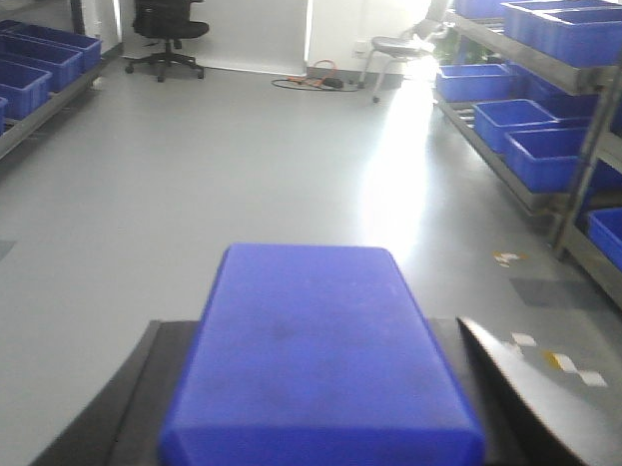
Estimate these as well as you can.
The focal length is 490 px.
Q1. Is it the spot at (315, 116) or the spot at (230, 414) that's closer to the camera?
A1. The nearer one is the spot at (230, 414).

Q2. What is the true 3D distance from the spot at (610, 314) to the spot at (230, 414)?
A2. Roughly 2.05 m in a straight line.

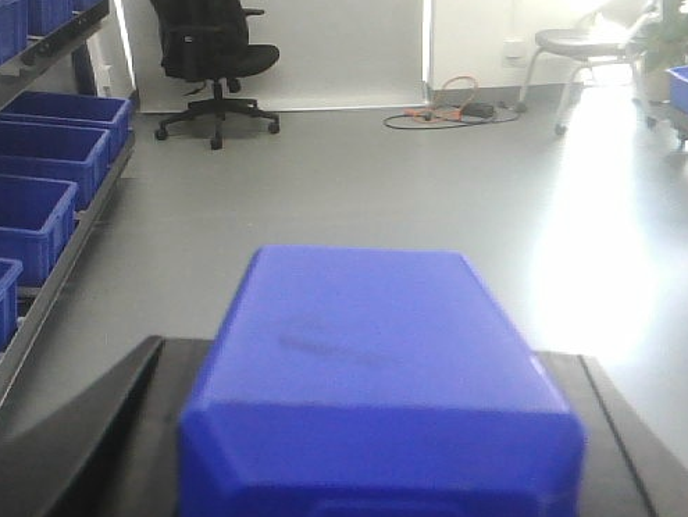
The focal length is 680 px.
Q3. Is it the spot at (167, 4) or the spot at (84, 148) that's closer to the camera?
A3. The nearer one is the spot at (84, 148).

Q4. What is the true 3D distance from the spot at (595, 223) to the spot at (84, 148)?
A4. Roughly 1.81 m in a straight line.

